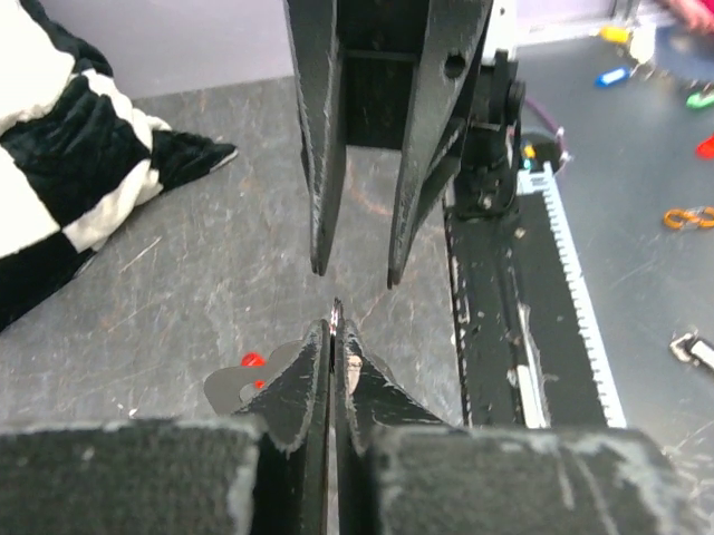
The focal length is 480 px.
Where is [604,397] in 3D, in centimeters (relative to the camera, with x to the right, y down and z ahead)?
(21.3, 11.2, 42.3)

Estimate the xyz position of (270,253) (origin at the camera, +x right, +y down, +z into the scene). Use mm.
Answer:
(-106, -17, 584)

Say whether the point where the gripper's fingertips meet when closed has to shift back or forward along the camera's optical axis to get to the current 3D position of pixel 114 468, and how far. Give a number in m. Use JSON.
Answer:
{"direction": "back", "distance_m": 0.118}

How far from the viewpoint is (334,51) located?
0.566 feet

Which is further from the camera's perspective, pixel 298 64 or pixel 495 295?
pixel 495 295

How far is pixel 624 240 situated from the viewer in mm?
515

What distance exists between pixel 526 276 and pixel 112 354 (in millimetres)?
461

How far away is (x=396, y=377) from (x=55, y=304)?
441mm

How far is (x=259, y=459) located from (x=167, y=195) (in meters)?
0.707

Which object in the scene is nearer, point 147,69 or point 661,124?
point 661,124

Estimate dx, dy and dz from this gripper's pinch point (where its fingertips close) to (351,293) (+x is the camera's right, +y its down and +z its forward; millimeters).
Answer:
(1, 10, 382)

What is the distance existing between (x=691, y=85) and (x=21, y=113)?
32.56 inches

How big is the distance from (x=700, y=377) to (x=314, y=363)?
1.448 ft

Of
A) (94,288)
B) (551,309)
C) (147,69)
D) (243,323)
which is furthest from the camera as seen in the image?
(147,69)

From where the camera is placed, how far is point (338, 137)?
0.187 m

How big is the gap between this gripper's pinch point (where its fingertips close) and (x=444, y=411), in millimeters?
322

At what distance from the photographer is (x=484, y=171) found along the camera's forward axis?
0.583m

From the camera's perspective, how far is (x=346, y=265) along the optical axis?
55.5cm

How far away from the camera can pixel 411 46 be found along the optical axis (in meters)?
0.191

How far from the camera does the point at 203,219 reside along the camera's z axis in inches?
25.15

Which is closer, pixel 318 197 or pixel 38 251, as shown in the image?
pixel 318 197

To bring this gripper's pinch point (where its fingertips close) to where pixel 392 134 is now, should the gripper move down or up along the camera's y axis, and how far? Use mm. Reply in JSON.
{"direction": "up", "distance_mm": 81}

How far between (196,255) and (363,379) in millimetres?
544

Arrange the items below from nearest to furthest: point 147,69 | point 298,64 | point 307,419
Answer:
point 307,419, point 298,64, point 147,69

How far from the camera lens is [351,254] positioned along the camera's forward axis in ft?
1.851

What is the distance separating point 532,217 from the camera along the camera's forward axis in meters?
0.550

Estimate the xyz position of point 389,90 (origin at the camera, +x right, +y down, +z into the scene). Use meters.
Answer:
(0.014, -0.076, 0.207)
